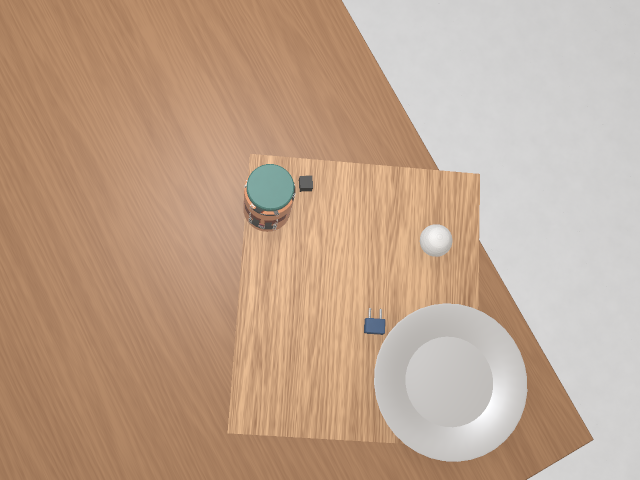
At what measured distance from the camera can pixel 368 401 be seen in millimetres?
1441

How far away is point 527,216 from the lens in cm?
242.4

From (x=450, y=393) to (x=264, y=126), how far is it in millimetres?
573

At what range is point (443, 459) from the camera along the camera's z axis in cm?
141.6

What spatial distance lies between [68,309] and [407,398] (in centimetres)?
59.0

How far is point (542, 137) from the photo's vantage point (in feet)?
8.148

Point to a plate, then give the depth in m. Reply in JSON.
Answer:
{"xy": [450, 382], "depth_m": 1.459}

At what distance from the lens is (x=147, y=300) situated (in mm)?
1445

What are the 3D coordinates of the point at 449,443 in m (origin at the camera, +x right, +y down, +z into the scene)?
(0.217, 0.341, 1.428)

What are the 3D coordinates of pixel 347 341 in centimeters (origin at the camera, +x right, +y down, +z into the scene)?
(4.7, 17.4, 146.1)

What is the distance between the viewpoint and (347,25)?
1.597 meters

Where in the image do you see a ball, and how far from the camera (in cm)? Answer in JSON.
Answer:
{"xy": [436, 240], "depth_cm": 145.9}

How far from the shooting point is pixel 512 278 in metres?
2.378

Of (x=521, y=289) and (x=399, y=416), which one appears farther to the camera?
(x=521, y=289)

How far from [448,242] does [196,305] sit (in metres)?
0.445

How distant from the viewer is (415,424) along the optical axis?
143.1 centimetres

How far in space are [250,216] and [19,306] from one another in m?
0.413

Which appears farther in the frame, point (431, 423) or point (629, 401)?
point (629, 401)
